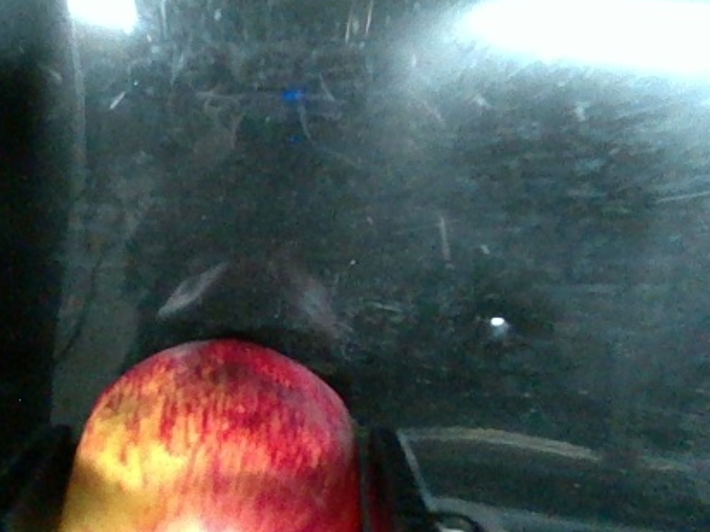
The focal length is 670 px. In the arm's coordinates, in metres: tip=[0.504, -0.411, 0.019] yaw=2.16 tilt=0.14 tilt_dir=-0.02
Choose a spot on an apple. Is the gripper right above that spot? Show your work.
Apple: at (211, 520)
Going straight down, the gripper lands at: (219, 478)
Error right in the image: about 0.005 m
Error up in the image: about 0.020 m (measured in the arm's xy plane; from this camera angle, the point appears below the landing spot)
Image right, in the arm's axes = (cos(yaw), sin(yaw)) = (cos(2.16), sin(2.16)) = (-0.556, 0.831)
Image up, in the arm's axes = (-sin(yaw), cos(yaw)) = (-0.831, -0.556)
Move = error right * image right + error up * image up = 0.005 * (-0.556, 0.831) + 0.020 * (-0.831, -0.556) = (-0.019, -0.007) m
Target = tip + move = (0.504, -0.411) + (-0.019, -0.007) = (0.485, -0.418) m
Length of the move = sqrt((-0.019)^2 + (-0.007)^2) = 0.02025 m
Lined up (within 0.02 m)? 0.02025 >= 0.02, so no
